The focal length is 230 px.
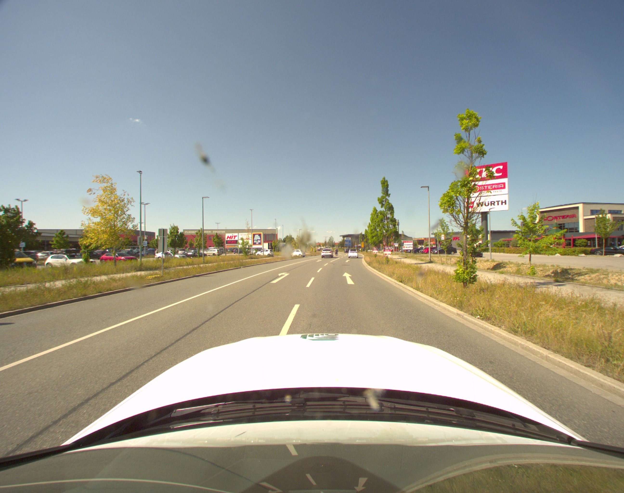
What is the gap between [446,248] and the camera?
97.3ft

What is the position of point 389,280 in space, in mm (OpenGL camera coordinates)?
(3484, -1646, -11086)

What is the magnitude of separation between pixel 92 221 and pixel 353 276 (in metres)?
18.2

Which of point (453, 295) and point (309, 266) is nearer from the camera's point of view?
point (453, 295)

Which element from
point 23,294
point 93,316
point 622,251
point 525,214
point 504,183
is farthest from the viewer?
point 504,183

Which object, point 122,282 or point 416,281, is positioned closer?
point 416,281

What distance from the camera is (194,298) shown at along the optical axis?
7413 mm

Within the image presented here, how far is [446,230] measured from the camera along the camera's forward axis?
29.0 metres

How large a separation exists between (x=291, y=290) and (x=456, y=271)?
18.2 feet

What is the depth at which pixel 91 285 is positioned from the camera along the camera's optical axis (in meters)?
9.86

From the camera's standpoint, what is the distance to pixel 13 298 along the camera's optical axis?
744 centimetres

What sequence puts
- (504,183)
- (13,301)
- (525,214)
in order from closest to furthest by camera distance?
(13,301) → (525,214) → (504,183)

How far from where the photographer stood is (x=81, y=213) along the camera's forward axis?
1574 centimetres

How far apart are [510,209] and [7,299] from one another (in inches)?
2673

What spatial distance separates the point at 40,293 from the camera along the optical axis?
7947 millimetres

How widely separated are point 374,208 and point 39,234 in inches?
1224

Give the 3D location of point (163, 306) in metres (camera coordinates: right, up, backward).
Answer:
(-4.26, -1.67, -6.48)

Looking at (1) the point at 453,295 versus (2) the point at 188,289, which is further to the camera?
(2) the point at 188,289

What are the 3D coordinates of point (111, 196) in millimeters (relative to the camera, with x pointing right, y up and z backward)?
(-14850, 3473, -16934)

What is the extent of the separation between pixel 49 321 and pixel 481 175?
1197 cm

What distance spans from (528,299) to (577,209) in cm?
6319

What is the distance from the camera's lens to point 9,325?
5143 mm

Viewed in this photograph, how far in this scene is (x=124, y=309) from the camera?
20.4 ft
